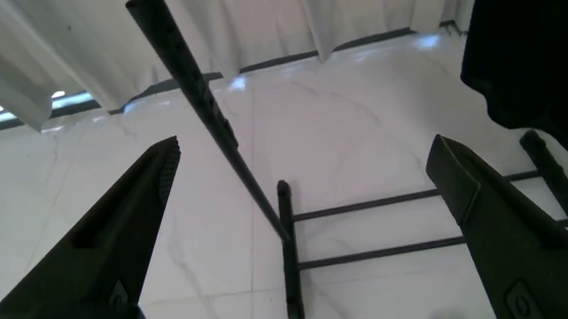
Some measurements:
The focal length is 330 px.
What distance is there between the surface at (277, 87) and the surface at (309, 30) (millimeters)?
It's about 248 mm.

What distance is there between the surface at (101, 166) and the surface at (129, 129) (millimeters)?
It's about 189 mm.

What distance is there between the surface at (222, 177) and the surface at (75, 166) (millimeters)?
It's about 658 mm.

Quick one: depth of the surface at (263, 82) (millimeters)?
I'd estimate 1338 mm.

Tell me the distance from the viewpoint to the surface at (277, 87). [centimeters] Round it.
The depth is 130 cm.

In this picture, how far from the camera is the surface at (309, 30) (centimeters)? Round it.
126 cm.

